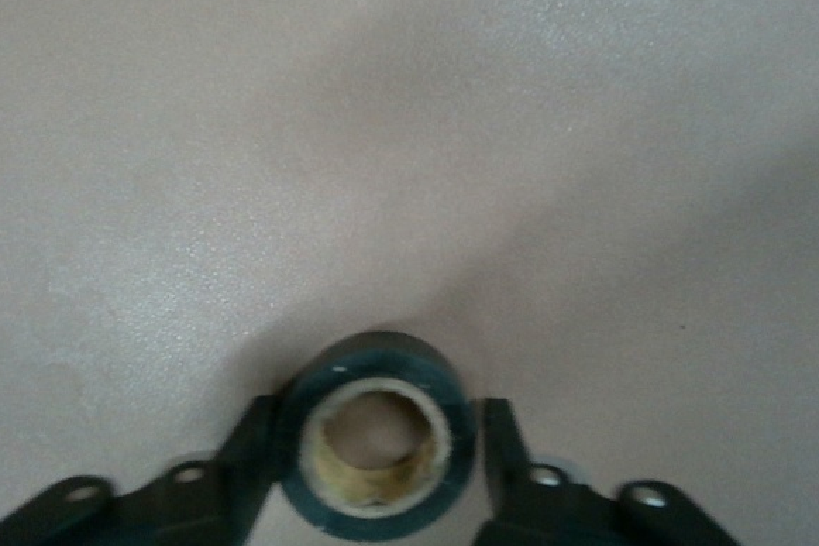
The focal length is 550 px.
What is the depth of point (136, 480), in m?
0.155
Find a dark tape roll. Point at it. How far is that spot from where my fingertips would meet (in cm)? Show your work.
Where the fingertips would meet: pixel (381, 448), depth: about 16.4 cm
Dark tape roll: pixel (357, 504), depth: about 13.9 cm
Forward = object depth - fingertip depth = 13.9 - 16.4 = -2.5 cm
Right of the fingertips: about -0.5 cm
Down from the fingertips: about 0.5 cm
Total distance = sqrt(forward^2 + right^2 + down^2) = sqrt((-2.5)^2 + (-0.5)^2 + 0.5^2) = 2.6 cm
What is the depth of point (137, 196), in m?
0.146
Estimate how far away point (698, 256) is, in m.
0.153
